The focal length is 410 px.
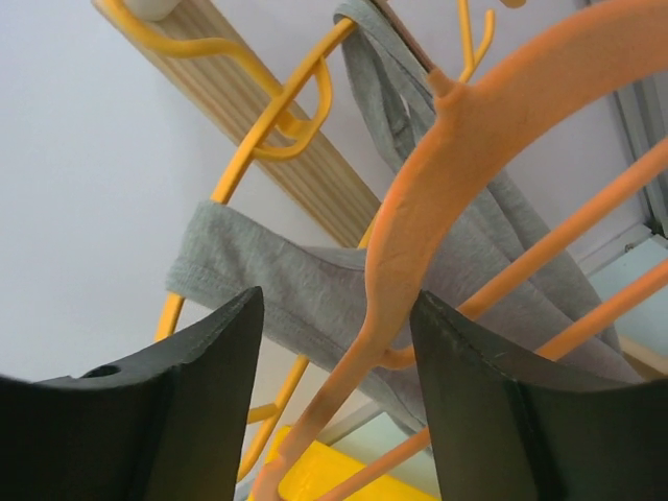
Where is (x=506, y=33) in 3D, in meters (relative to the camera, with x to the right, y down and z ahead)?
(0.172, -0.224, 0.413)

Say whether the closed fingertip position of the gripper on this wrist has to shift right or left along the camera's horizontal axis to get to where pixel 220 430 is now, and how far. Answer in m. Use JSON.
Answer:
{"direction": "left", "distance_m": 0.027}

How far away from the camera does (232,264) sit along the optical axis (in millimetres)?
161

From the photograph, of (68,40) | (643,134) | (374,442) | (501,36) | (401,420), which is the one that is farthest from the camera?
(374,442)

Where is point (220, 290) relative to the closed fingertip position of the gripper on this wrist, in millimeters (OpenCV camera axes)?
(-44, -2, 8)

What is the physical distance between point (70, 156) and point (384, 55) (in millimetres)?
325

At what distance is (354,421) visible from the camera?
664 millimetres

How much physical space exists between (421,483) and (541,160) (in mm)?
433

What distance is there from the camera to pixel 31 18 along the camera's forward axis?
1.058 feet

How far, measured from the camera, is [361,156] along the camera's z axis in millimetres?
437

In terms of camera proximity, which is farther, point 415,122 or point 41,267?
point 41,267

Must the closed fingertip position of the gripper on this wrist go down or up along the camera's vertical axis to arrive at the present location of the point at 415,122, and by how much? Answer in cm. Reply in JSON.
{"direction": "up", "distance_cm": 9.4}

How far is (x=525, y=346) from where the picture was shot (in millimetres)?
292

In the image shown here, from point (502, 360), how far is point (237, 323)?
6.8cm

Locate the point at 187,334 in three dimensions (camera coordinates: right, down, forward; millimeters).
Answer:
(-37, 20, 101)

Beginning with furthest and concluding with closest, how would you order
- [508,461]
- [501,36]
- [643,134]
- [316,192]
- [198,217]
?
[643,134] > [501,36] > [316,192] > [198,217] > [508,461]

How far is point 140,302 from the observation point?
1.601 feet

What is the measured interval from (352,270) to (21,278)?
432mm

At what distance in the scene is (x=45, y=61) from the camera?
339mm

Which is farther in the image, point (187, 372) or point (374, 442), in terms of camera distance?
point (374, 442)

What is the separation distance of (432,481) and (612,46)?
0.54 metres

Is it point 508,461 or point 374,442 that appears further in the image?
point 374,442

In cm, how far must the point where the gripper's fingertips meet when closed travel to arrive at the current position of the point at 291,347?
4.4

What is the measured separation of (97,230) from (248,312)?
381mm

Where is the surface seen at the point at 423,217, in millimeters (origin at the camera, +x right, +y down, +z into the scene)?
(24, -10, 114)

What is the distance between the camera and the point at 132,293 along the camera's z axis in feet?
1.57

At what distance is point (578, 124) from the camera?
18.82 inches
